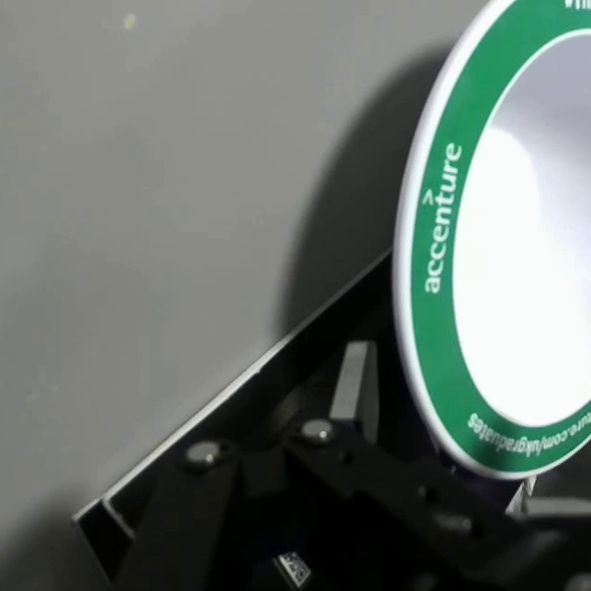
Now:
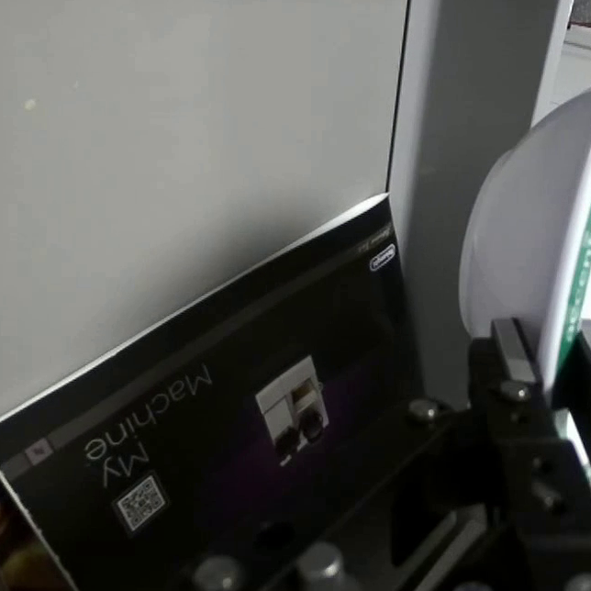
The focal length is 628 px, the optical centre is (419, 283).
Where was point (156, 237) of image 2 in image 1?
[295, 215]
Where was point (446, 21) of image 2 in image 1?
out of view
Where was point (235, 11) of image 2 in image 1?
out of view
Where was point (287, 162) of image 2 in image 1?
hidden
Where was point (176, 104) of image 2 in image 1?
[312, 23]
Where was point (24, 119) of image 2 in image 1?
[122, 53]
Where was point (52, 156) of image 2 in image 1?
[164, 108]
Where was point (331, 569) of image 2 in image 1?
on the gripper
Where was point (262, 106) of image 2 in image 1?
[409, 25]
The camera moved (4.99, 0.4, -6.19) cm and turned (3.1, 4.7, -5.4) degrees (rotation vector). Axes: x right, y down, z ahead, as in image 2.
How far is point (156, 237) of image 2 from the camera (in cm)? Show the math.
In image 1: (295, 215)
Lens distortion: small
Corrected for the turn = (295, 215) rotated by (-3.1, -4.7, 5.4) degrees = (247, 234)
Disparity in x = 247 - 156 = 91 px
Pixels from centre = 247 - 419 = -172 px
Depth = (focal length × move right - pixels from centre × move ahead) / disparity = (628 × 4.99 - (-172) × (-6.19)) / 91 = (3133.72 - 1064.68) / 91 = 2069.04 / 91 = 22.7 cm
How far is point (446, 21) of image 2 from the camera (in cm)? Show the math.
In image 1: out of view, so can't triangulate
Depth by eye ≈ 30.2 cm
